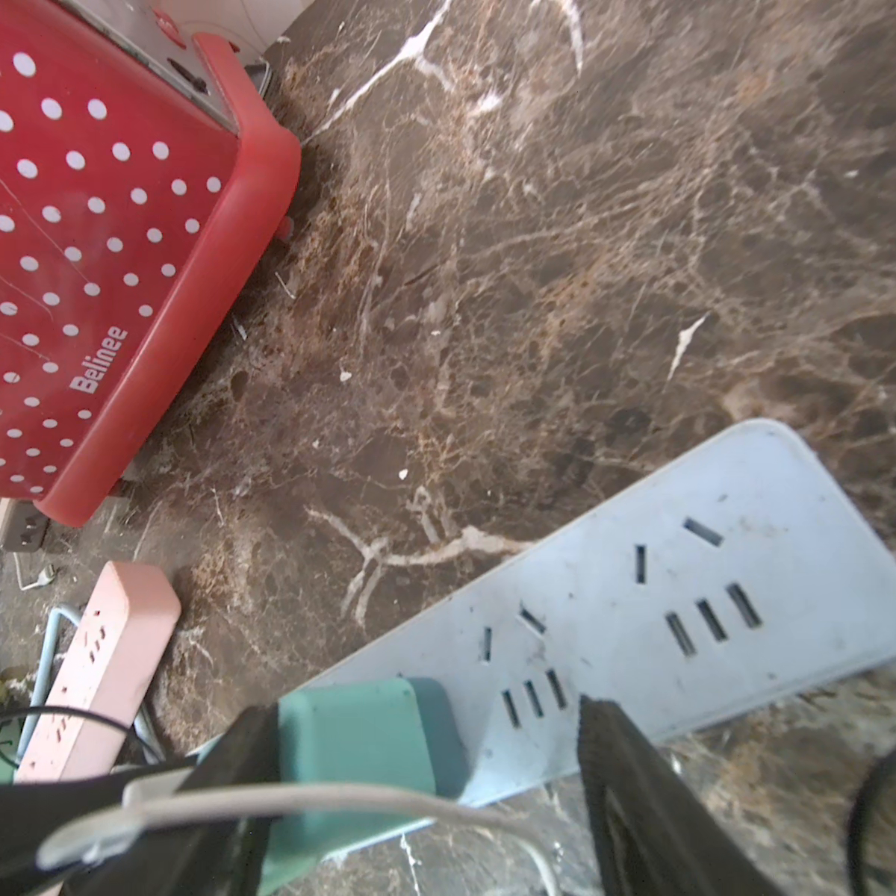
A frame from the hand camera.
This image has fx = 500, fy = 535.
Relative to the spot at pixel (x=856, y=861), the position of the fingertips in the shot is higher.
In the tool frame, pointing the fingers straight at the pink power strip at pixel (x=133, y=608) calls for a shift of 14.4 centimeters left and 8.4 centimeters down.
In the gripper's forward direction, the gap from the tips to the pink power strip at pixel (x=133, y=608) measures 11.8 centimeters.
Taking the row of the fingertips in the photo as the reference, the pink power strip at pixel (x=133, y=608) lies above it.
